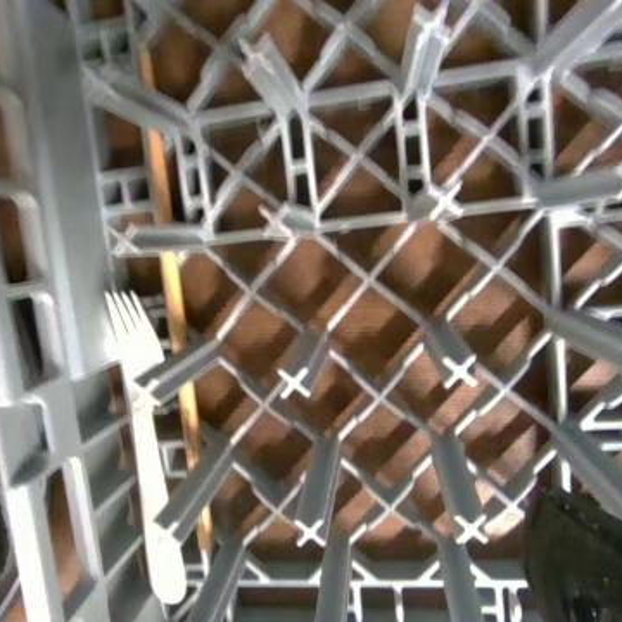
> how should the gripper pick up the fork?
Grip it by the handle and lift it straight out, clear of the nearby pegs.
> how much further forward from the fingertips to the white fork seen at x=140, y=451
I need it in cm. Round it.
14
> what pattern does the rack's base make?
a criss-cross diamond lattice
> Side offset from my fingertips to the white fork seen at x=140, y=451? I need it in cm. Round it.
6 to the left
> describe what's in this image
A grey plastic rack with rows of pegs, seen from above, holding a white fork and a thin wooden stick along its left side, over a brown surface.
